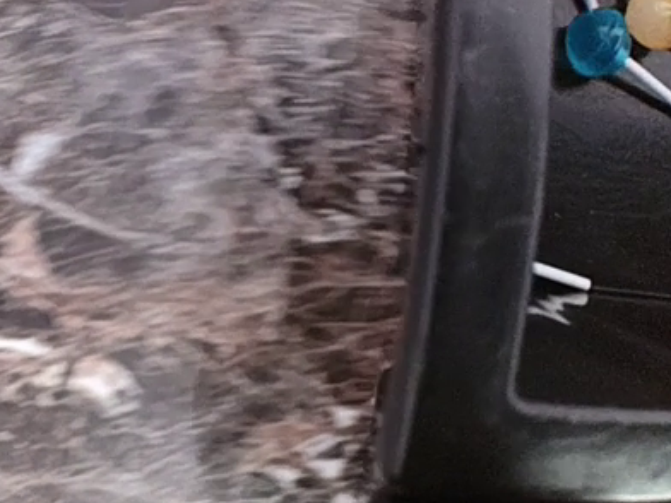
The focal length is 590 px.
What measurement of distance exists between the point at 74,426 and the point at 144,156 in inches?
2.68

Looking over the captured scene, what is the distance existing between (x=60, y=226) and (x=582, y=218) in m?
0.117

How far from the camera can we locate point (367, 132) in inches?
4.86

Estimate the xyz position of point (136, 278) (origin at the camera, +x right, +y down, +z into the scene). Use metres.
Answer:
(-0.044, 0.006, 0.126)

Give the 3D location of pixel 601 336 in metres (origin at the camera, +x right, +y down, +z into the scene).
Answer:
(0.055, 0.017, 0.113)

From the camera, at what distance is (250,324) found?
0.416 ft

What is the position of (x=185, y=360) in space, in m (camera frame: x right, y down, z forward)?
(-0.033, 0.025, 0.128)

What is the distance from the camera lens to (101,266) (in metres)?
0.125

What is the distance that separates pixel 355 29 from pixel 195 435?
9.8 cm

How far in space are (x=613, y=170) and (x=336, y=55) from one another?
0.067 meters

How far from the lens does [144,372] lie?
0.128 m

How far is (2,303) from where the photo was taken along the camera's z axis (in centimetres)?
12.5

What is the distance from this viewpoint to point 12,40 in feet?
0.391

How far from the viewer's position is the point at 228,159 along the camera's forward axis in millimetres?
123

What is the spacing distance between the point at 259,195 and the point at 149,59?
0.129ft

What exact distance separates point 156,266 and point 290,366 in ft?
0.122

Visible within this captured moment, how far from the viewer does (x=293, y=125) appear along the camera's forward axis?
4.84 inches

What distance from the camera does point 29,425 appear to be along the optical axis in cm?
12.9
